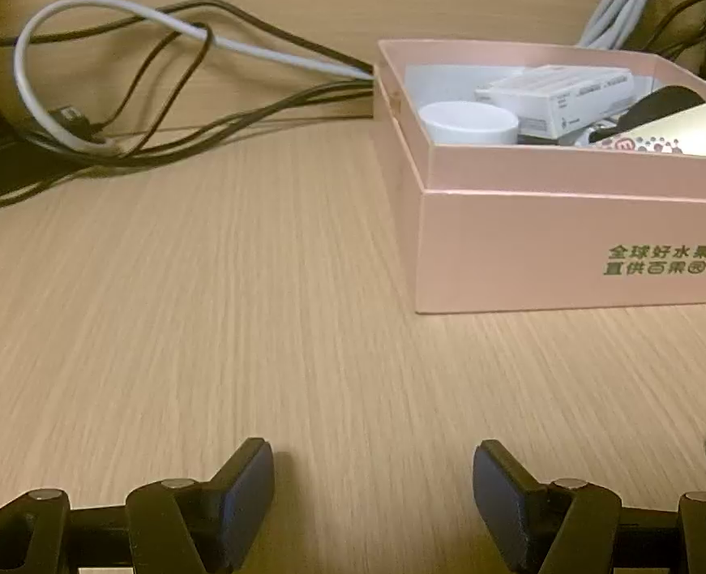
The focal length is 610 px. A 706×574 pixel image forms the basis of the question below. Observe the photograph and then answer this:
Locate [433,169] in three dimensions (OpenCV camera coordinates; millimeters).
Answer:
(27, -40, 199)

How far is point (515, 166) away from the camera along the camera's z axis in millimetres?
198

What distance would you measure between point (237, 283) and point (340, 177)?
11.7cm

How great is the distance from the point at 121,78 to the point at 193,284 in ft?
0.741

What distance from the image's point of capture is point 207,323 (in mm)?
228

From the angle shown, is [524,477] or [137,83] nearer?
[524,477]

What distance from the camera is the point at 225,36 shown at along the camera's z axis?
14.99 inches

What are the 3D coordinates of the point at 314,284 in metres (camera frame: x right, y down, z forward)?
(-0.016, -0.001, 0.249)

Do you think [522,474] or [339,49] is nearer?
[522,474]

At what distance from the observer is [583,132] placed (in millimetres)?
301

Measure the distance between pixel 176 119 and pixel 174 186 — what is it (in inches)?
3.96

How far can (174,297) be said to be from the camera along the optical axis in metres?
0.242

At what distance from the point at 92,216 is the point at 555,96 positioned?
0.837ft

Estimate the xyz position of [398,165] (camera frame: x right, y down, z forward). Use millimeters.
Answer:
(20, -54, 263)

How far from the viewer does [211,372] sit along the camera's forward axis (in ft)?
0.670

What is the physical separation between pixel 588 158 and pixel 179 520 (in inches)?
6.91

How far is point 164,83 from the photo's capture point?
39.8 centimetres

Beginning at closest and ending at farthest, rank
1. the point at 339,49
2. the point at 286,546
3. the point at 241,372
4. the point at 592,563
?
1. the point at 592,563
2. the point at 286,546
3. the point at 241,372
4. the point at 339,49

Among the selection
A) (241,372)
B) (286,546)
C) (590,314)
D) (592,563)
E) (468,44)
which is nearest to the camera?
(592,563)

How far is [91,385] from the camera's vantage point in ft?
0.648

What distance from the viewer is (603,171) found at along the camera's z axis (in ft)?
0.654

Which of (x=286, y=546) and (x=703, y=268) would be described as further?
(x=703, y=268)

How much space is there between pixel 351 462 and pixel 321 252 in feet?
0.398
